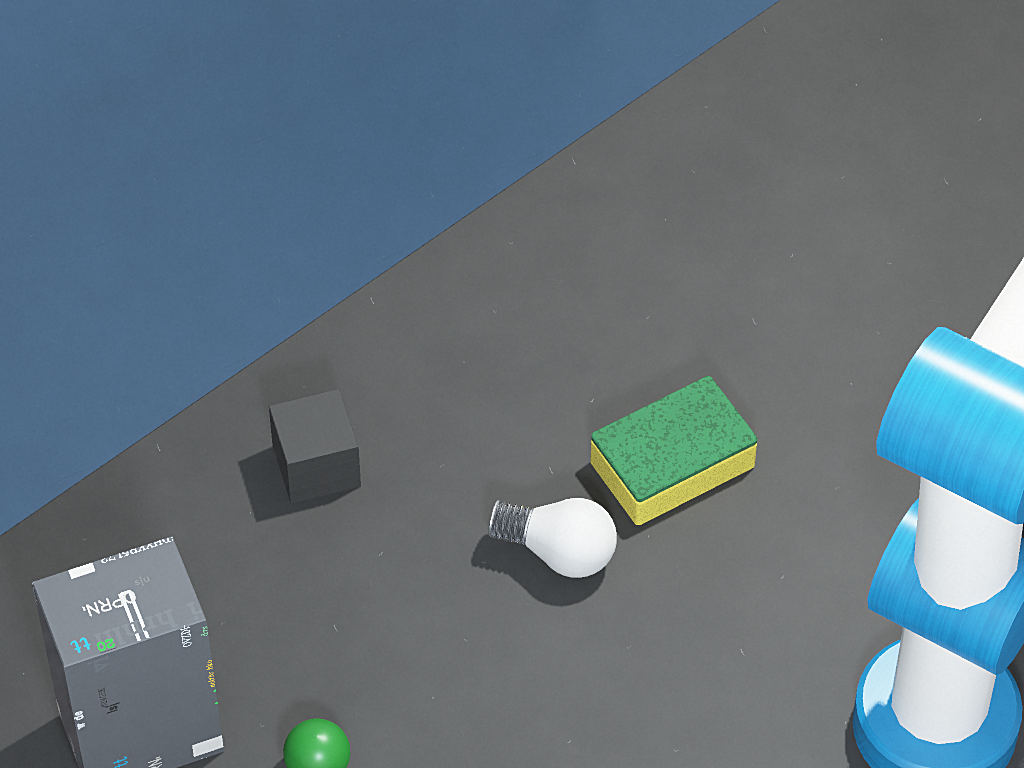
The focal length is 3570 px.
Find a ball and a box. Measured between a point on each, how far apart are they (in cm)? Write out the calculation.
Ball: at (316, 745), depth ≈ 225.1 cm
Box: at (131, 660), depth ≈ 216.6 cm
Difference across the image ≈ 12.3 cm
Depth difference = 225.1 − 216.6 = 8.5 cm
Straight-line distance = √(difference across the image² + depth difference²) = √(12.3² + 8.5²) = 15.0 cm
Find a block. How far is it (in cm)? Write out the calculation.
Location: (315, 446)
Edge pixels: (303, 397), (327, 494)
Span in pixels = √((327 − 303)² + (494 − 397)²) = 100 px
Actual span ≈ 6.8 cm
Distance = focal length × actual span ÷ span in pixels = 3570 × 6.8 ÷ 100 = 242.8 cm
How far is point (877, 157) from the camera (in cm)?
257.6
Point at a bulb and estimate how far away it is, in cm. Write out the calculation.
Location: (560, 533)
Edge pixels: (497, 538), (616, 538)
Span in pixels = 616 − 497 = 119 px
Actual span ≈ 8.0 cm
Distance = focal length × actual span ÷ span in pixels = 3570 × 8.0 ÷ 119 = 240.0 cm
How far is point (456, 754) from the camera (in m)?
2.295
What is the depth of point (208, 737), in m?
2.274
